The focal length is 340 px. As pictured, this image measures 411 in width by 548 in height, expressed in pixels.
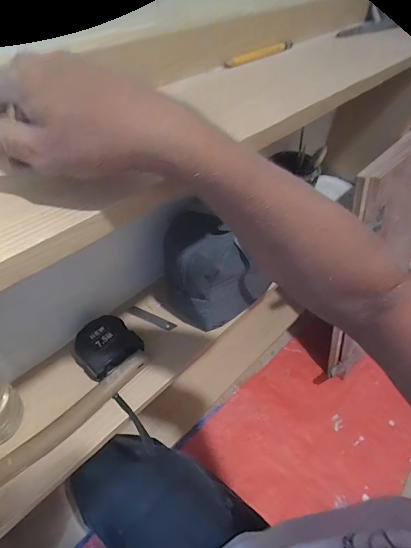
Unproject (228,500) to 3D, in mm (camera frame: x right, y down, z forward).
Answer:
(37, 359, 534)

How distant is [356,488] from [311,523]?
0.557 meters

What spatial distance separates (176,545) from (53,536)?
0.289 metres

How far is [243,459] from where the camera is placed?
86.7 cm

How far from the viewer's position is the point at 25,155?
0.204 m

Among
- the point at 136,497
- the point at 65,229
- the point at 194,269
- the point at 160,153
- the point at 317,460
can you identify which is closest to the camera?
the point at 160,153

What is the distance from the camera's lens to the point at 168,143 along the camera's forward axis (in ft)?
0.623

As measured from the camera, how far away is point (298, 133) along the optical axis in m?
0.693

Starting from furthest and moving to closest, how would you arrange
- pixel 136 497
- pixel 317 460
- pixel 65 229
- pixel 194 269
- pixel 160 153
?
pixel 317 460 > pixel 136 497 > pixel 194 269 > pixel 65 229 > pixel 160 153

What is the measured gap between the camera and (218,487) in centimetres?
54.5

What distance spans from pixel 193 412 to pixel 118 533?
29.9cm

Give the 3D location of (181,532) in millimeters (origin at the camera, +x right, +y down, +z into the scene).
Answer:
(-36, 391, 509)

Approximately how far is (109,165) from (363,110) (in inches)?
33.14

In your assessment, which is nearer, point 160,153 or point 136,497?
point 160,153

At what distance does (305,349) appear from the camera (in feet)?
3.551

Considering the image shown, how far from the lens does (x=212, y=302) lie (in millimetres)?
513

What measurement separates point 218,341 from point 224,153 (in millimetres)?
783

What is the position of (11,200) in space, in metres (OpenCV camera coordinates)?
(-0.136, -0.052, 0.236)

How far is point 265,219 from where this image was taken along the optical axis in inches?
9.06

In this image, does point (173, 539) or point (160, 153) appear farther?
point (173, 539)

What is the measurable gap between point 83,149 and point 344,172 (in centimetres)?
90.9

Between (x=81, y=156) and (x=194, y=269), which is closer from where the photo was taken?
(x=81, y=156)

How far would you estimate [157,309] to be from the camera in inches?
23.52
